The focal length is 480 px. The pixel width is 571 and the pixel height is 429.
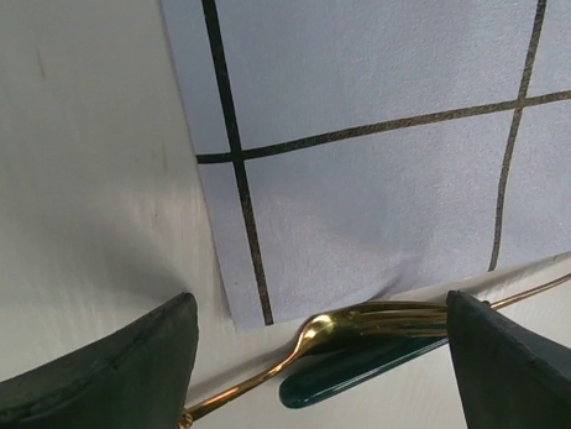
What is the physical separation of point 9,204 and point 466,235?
0.447 feet

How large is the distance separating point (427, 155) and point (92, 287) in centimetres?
10.4

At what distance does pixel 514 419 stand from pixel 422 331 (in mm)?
90

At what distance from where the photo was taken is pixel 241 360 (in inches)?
6.88

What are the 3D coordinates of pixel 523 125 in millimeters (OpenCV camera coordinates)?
(72, -27, 141)

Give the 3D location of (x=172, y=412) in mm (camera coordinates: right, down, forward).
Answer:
(-29, 50, 121)

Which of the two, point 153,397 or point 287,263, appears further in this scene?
point 287,263

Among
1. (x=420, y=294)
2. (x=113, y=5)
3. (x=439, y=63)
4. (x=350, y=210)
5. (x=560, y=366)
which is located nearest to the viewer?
(x=560, y=366)

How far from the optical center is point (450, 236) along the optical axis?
161 mm

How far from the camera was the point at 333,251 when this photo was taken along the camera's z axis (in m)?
0.154

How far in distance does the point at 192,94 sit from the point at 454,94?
70 mm

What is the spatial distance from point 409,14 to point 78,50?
0.246 ft

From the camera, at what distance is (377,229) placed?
152 mm

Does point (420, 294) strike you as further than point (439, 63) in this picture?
Yes

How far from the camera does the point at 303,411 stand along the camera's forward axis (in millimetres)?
203

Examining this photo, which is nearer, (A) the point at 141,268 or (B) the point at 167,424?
(B) the point at 167,424

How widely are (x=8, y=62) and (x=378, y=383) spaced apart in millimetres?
174

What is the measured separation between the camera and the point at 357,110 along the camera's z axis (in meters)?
0.127

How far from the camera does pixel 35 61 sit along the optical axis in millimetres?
106

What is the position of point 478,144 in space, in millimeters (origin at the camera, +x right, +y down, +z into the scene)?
(58, -21, 142)

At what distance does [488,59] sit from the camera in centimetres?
12.7

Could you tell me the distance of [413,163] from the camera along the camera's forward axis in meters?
0.141

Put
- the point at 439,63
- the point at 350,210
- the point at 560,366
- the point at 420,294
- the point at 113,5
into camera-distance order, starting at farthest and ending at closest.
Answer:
1. the point at 420,294
2. the point at 350,210
3. the point at 439,63
4. the point at 113,5
5. the point at 560,366
